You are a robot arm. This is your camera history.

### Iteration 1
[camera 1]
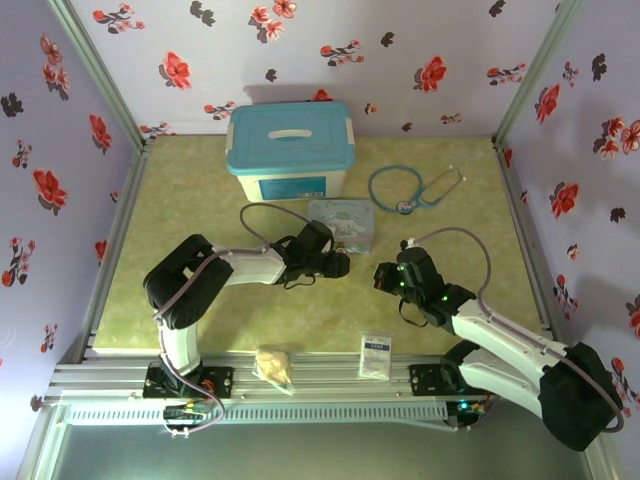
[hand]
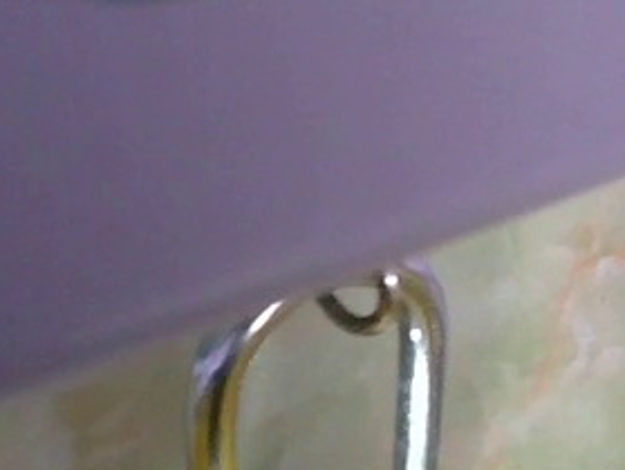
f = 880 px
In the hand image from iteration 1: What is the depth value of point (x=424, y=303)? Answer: ~7.3 cm
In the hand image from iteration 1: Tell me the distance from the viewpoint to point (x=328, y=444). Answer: ~11.1 cm

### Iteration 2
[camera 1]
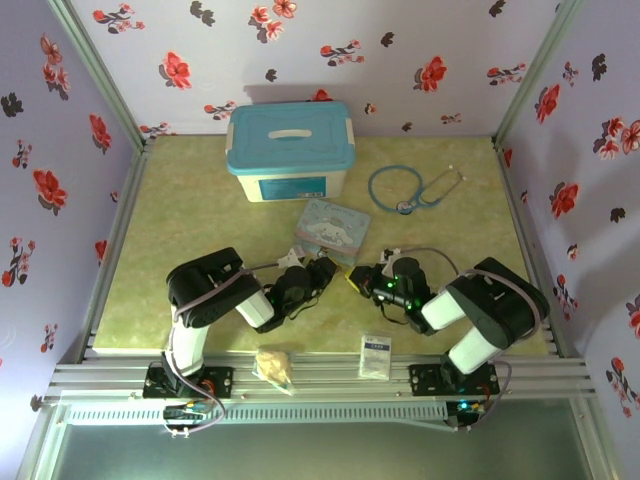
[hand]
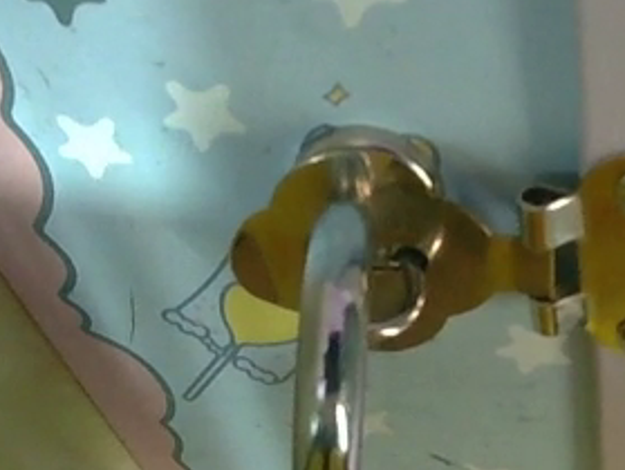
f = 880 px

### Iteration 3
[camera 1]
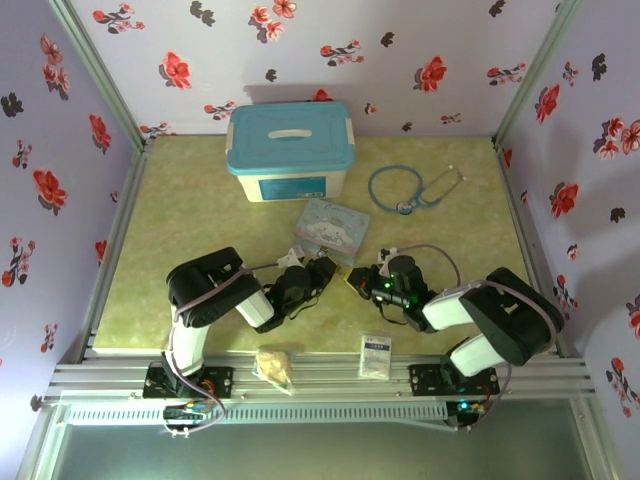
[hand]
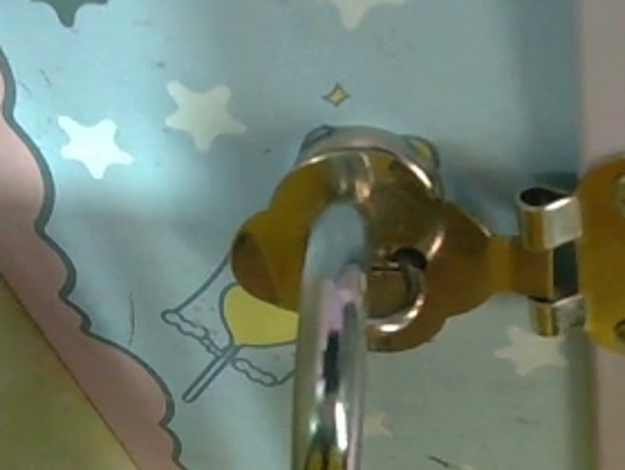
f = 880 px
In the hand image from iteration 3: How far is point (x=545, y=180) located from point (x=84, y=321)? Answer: ~5.4 cm
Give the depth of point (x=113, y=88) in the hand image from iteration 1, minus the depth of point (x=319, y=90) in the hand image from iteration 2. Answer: -4.4 cm
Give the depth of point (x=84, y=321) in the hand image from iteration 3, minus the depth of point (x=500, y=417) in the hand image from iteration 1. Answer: -2.8 cm
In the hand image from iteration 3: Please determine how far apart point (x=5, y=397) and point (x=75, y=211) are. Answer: ~2.4 cm
